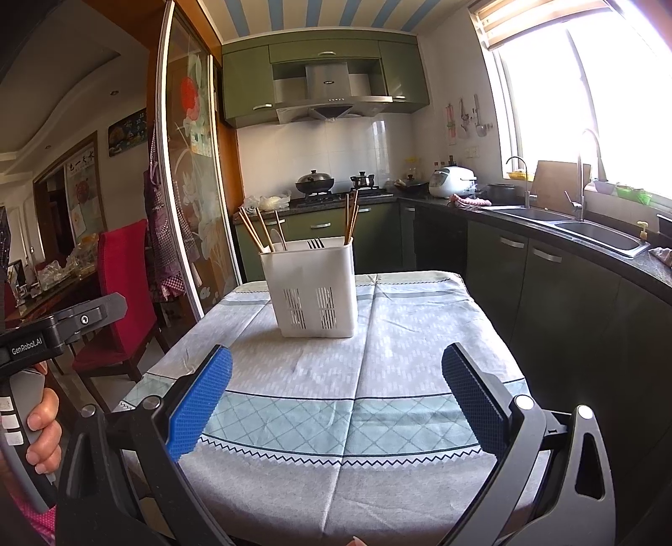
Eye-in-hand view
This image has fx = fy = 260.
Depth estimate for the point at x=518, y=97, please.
approx. 1053 mm

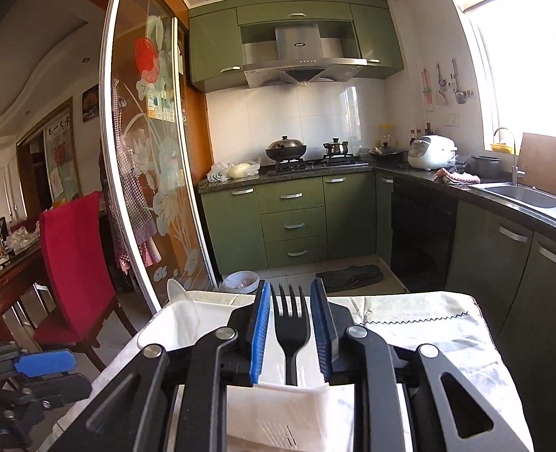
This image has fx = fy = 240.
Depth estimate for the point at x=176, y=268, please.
approx. 1180 mm

